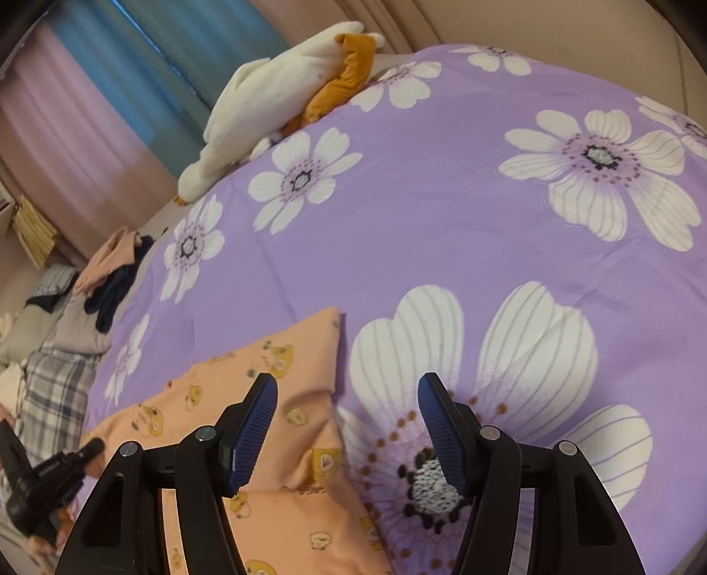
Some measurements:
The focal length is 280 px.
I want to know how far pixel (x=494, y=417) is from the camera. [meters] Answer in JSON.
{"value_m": 0.125}
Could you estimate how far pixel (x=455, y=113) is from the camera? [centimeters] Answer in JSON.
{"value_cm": 37.4}
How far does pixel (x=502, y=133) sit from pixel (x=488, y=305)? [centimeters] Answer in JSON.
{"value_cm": 26.3}
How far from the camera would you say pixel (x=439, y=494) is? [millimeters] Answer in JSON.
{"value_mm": 113}
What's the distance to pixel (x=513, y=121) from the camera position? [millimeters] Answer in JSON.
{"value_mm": 294}
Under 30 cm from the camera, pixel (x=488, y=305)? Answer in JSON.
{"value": true}
